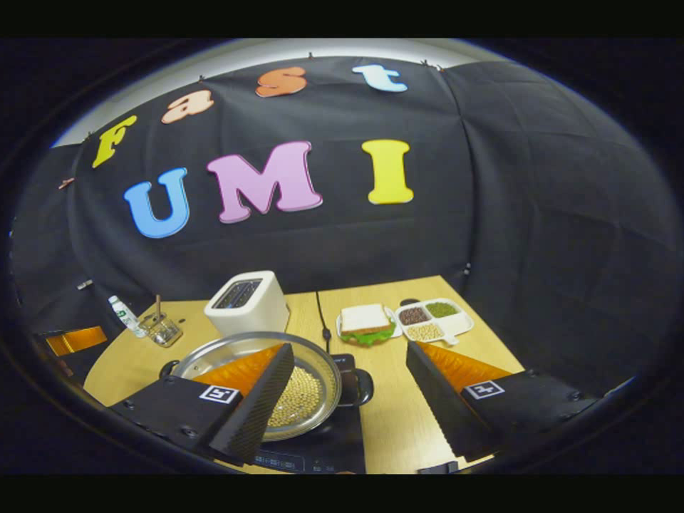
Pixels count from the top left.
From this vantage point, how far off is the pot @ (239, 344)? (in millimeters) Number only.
325
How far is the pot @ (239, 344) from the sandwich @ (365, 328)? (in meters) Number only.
0.233
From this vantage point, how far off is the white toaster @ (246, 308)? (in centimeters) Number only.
35.7
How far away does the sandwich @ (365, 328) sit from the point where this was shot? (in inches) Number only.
15.2
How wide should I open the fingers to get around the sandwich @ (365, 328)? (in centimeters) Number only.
10.3
